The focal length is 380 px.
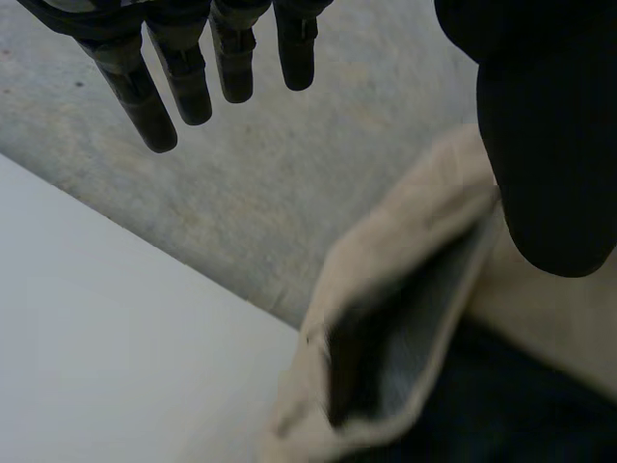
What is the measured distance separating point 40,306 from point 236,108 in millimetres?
301

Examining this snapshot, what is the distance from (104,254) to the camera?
43.3 centimetres

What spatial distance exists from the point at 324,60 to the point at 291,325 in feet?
1.03

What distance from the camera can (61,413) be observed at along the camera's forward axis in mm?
369

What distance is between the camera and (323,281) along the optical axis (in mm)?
291

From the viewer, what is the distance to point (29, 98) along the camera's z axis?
447mm

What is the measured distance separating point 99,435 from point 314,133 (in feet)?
1.26

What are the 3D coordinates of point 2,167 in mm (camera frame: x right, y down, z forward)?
(-363, -80, 443)

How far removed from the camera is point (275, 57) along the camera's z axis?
426 mm

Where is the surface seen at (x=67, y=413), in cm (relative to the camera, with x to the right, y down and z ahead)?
(-23.8, 17.6, 37.0)

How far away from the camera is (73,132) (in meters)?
0.45

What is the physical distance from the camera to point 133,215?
0.46 m

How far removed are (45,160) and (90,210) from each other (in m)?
0.08

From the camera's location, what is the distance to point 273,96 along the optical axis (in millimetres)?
433

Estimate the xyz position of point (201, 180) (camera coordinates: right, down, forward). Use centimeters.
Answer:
(-12.8, -6.4, 44.9)

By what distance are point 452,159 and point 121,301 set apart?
0.37m

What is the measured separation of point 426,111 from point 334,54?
0.12m

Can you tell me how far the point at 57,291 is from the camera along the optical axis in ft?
1.33
